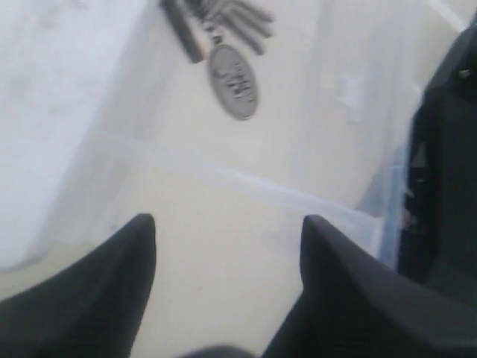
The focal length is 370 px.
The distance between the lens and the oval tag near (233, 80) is 35.1 cm.
